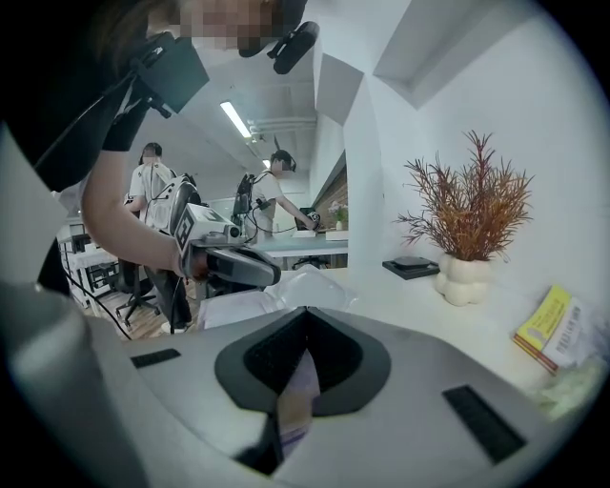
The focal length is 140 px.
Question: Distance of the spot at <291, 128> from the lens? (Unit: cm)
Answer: Approximately 250.3 centimeters.

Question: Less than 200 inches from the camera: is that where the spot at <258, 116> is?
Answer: Yes.

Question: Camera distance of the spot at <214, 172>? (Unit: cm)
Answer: Estimated at 388.2 centimeters.

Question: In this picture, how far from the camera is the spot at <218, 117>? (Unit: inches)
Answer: Depth: 85.0 inches.

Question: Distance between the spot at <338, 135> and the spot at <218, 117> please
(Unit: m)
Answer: 2.899 meters or so.

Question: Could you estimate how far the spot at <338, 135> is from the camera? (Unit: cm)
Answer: Close to 107.2 centimeters.

